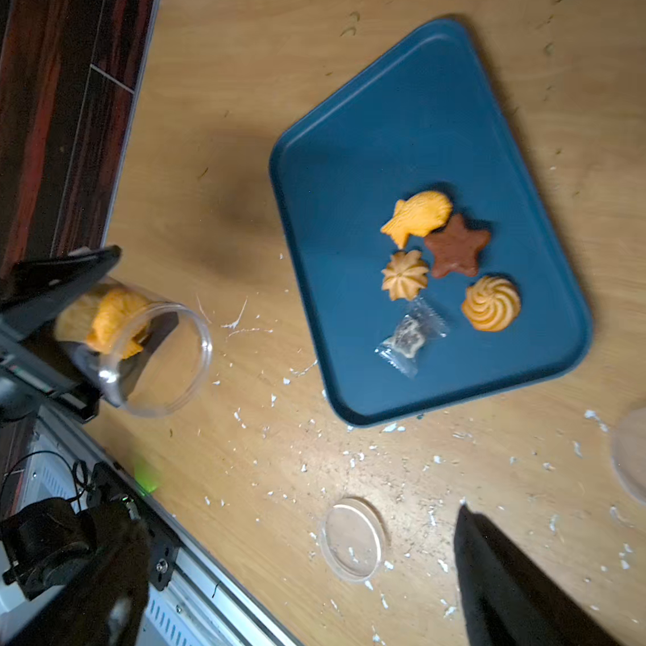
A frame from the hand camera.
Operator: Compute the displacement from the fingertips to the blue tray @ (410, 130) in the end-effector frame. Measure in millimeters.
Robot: 102 right; 77 up; 329 forward
